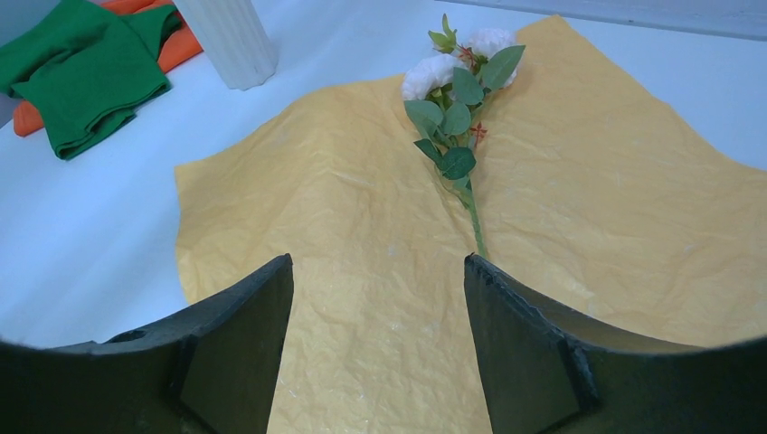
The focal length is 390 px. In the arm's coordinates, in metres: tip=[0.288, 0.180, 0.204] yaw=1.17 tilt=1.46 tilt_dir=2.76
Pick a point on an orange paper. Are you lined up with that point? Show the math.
Orange paper: at (597, 208)
Going straight down, the gripper lands at: (420, 368)
Gap right in the picture ~ 0.167 m
Gap up in the picture ~ 0.129 m
Picture right, in the arm's axes = (cos(yaw), sin(yaw)) = (cos(1.17), sin(1.17)) = (0.390, 0.921)
Picture up, in the arm's axes = (-sin(yaw), cos(yaw)) = (-0.921, 0.390)
Move = gap right * picture right + gap up * picture up = 0.167 * (0.390, 0.921) + 0.129 * (-0.921, 0.390) = (-0.054, 0.204) m
Target = tip + move = (0.288, 0.180) + (-0.054, 0.204) = (0.234, 0.384) m
Distance to move = sqrt((-0.054)**2 + 0.204**2) = 0.211 m
Lined up (within 0.02 m)? 0.211 >= 0.02, so no
